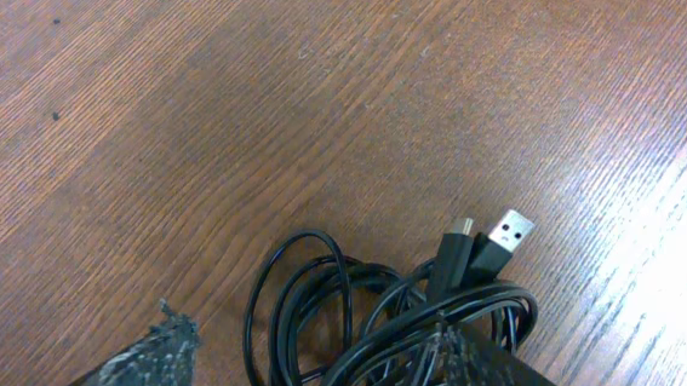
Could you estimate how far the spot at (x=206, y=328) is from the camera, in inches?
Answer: 7.1 inches
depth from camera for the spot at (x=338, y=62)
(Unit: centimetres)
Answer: 22.5 centimetres
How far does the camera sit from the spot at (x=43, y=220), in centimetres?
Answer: 19.4 centimetres
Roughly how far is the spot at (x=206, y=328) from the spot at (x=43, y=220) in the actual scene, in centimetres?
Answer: 10.4 centimetres
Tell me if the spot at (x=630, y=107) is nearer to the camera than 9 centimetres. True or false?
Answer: false
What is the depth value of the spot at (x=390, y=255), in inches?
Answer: 7.6 inches
